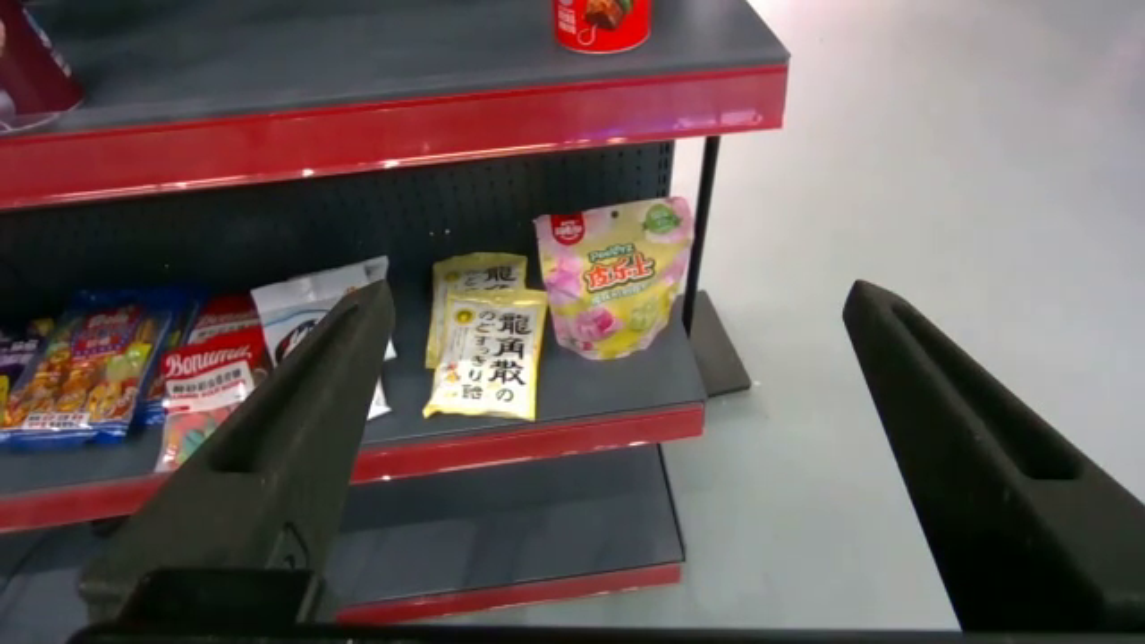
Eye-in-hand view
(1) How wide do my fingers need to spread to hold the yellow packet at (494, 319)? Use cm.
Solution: Something like 12 centimetres.
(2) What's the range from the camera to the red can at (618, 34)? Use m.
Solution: 0.38 metres.
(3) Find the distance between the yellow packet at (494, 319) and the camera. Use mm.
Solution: 767 millimetres or so.
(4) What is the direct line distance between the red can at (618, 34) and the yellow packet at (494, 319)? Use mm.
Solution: They're about 447 millimetres apart.
